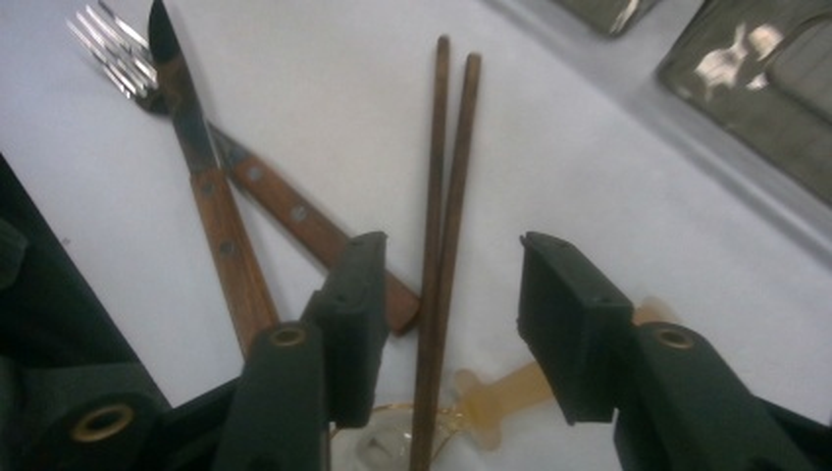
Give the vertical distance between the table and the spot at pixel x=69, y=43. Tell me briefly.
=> Its height is 0.0 cm.
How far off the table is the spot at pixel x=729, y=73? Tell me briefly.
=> Its height is 2.5 cm.
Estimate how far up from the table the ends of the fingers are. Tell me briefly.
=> The tips are 5.6 cm up.
